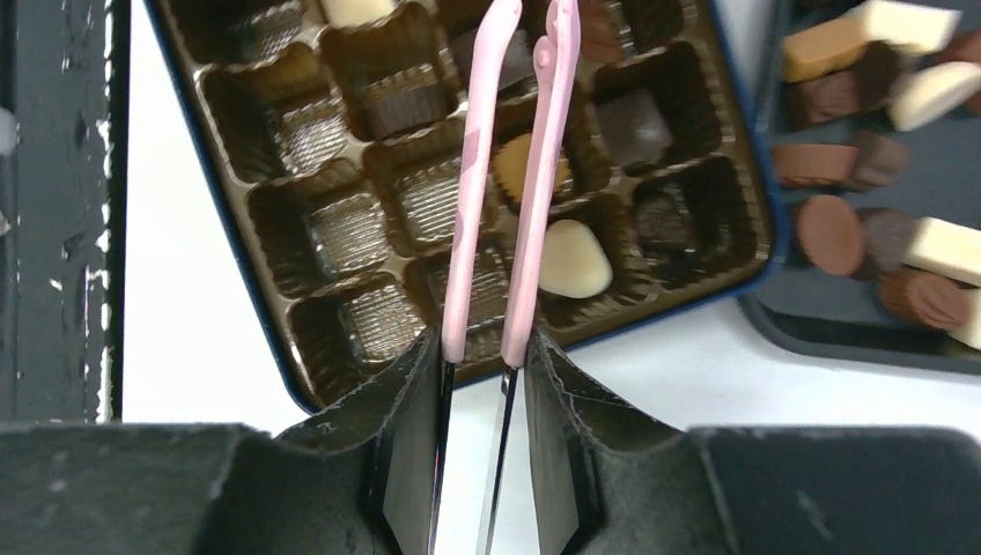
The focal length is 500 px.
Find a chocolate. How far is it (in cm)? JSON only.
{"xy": [924, 300], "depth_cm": 22.0}
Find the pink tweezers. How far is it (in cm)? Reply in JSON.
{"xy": [557, 46], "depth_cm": 12.4}
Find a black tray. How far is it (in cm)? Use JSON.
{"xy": [816, 311], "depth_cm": 23.4}
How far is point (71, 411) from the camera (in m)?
0.225
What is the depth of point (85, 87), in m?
0.217
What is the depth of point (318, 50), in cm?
17.8
